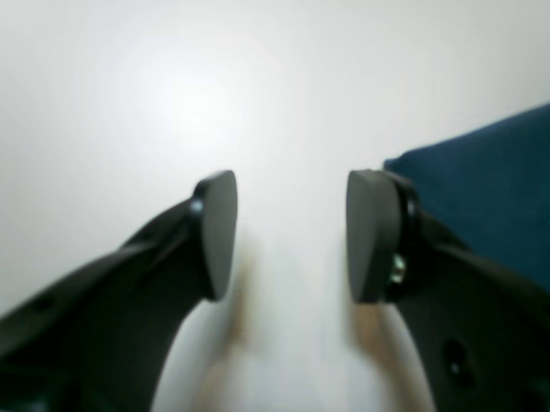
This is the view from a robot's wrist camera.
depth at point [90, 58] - 6 in
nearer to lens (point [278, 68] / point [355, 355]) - point [355, 355]
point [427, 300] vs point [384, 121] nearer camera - point [427, 300]
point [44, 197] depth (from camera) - 6 in
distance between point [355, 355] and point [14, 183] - 7 in
